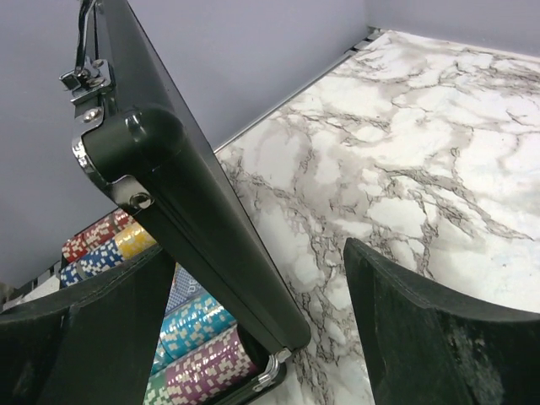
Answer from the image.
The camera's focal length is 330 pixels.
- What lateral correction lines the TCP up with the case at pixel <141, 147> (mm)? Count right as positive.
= -32
